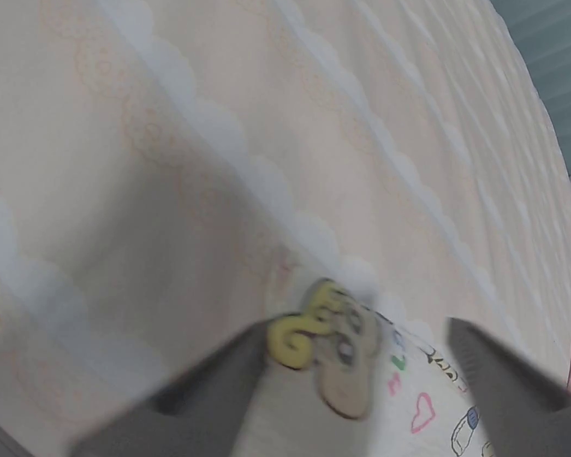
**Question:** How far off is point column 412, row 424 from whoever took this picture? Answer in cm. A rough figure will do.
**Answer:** It's roughly 12 cm from the lens.

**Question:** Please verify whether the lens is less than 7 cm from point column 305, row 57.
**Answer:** No

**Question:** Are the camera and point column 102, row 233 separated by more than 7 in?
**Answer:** No

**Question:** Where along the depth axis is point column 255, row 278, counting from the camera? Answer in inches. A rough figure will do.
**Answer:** It's 4 in away.

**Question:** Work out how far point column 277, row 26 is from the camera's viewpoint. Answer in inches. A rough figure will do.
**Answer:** Maybe 5 in.

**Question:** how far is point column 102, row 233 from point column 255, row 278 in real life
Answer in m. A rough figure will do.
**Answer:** I'd say 0.05 m.

